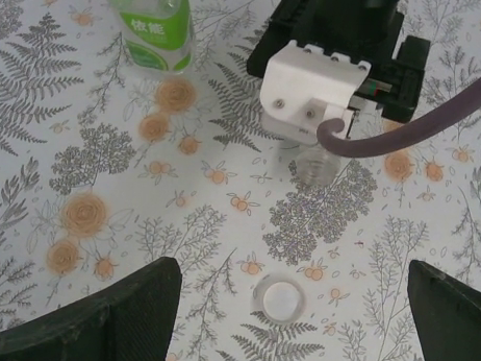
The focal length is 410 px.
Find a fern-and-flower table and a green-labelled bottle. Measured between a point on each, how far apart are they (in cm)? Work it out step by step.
Fern-and-flower table: at (74, 163), depth ~ 38.7 cm
Green-labelled bottle: at (151, 22), depth ~ 32.9 cm
Difference across the image ~ 14.2 cm
Depth difference = 38.7 - 32.9 = 5.8 cm
Distance = sqrt(difference across the image**2 + depth difference**2) = sqrt(14.2**2 + 5.8**2) = 15.3 cm
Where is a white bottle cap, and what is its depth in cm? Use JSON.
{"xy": [280, 301], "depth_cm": 37.4}
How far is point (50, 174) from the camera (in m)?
0.382
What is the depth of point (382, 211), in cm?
40.7
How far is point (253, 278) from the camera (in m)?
0.378
